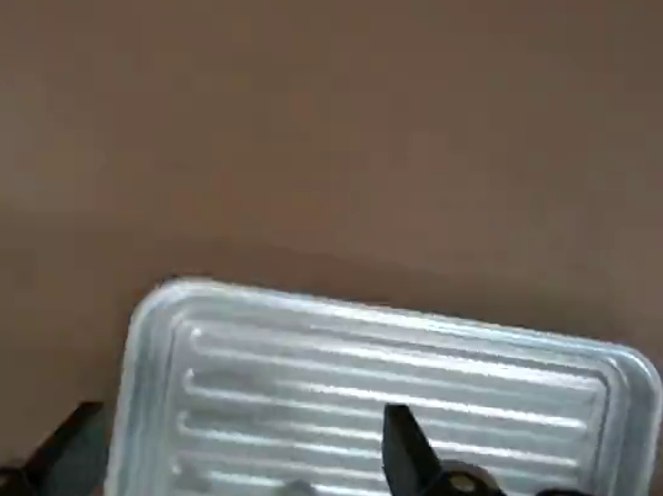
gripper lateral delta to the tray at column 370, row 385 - Right by 5 centimeters.
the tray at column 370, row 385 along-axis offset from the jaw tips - 8 centimeters.
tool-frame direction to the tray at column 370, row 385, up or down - Down.
